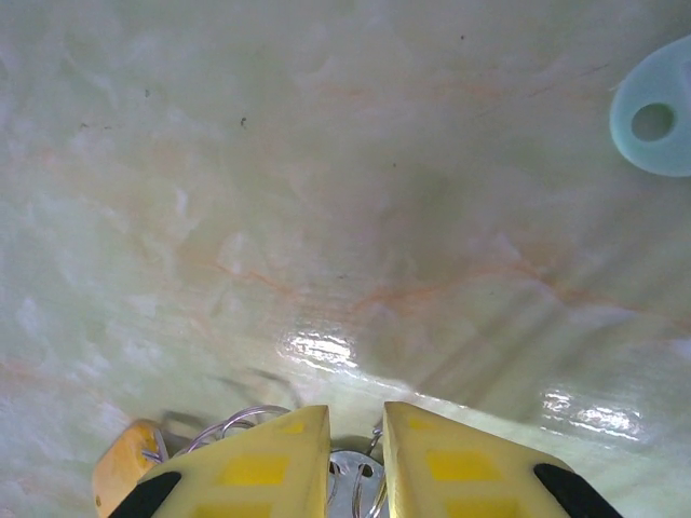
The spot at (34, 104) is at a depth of 4.7 inches.
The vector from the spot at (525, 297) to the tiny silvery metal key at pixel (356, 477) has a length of 2.8 inches.
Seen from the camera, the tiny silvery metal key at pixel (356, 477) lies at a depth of 4.6 inches.
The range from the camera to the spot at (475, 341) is 3.8 inches.
